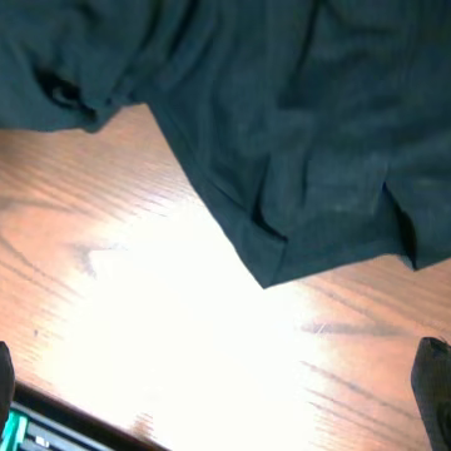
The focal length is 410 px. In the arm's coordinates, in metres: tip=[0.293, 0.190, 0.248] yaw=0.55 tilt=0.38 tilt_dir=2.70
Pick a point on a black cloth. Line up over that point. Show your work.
Black cloth: pixel (342, 112)
Where the gripper would land: (276, 232)
Offset right in the picture ~ 0.049 m
Offset up in the picture ~ 0.098 m
Picture right, in the arm's axes = (cos(yaw), sin(yaw)) = (cos(0.55), sin(0.55)) = (0.853, 0.523)
Picture up, in the arm's axes = (-sin(yaw), cos(yaw)) = (-0.523, 0.853)
Move = offset right * picture right + offset up * picture up = 0.049 * (0.853, 0.523) + 0.098 * (-0.523, 0.853) = (-0.009, 0.109) m
Target = tip + move = (0.293, 0.190) + (-0.009, 0.109) = (0.284, 0.299) m
Length of the move = sqrt((-0.009)**2 + 0.109**2) = 0.109 m
Lined up before the move (within 0.02 m)? 0.109 >= 0.02, so no
